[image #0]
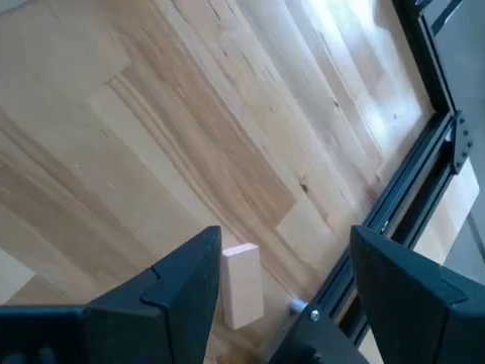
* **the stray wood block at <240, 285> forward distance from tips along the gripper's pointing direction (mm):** 116
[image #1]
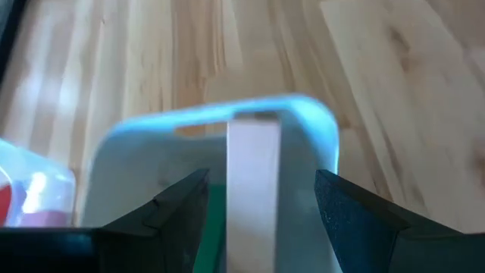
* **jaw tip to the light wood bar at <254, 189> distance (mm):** 8
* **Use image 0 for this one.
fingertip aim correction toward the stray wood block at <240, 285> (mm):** 26 to the left; 109 down
